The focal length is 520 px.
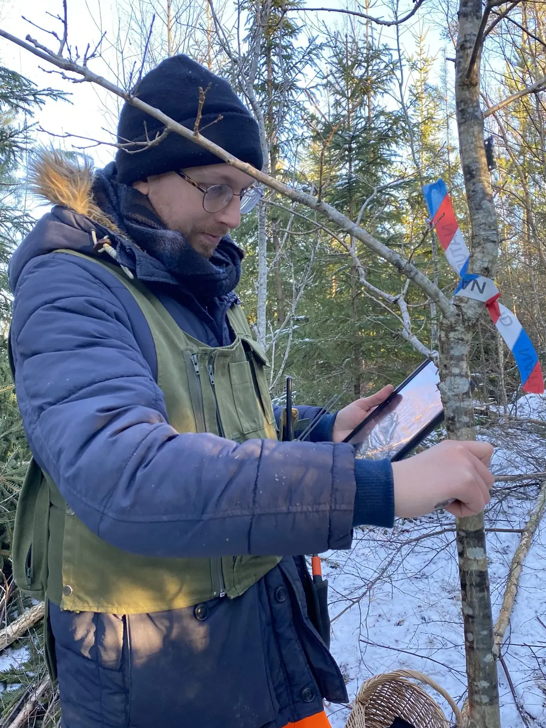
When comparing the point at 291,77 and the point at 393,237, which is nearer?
the point at 291,77

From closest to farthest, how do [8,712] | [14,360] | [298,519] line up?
[298,519], [14,360], [8,712]

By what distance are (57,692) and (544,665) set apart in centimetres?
283

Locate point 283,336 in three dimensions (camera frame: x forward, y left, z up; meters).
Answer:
(8.66, -0.18, 0.46)

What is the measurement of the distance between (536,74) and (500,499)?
21.4 feet

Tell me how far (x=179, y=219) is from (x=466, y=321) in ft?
2.83

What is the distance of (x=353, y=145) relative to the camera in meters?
7.12

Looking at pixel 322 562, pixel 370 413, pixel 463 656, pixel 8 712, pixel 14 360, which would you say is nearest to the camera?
pixel 14 360

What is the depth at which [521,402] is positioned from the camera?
24.1 ft

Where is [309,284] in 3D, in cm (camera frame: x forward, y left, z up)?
(791, -56, 122)

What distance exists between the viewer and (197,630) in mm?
1130

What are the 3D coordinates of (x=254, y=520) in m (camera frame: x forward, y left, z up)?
(0.82, 0.03, -0.25)

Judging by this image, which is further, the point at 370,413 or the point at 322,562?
the point at 322,562

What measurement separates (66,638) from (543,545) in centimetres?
448

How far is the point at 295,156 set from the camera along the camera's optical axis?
6.99 metres

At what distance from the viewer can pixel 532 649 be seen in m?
3.33

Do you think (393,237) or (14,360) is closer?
(14,360)

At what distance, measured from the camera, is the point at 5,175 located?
6.52m

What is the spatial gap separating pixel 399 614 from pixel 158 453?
3834mm

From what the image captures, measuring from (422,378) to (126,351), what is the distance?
3.27 ft

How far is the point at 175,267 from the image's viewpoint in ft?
4.16

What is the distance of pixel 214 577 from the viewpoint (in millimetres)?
1147

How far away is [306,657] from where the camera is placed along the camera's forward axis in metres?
1.34
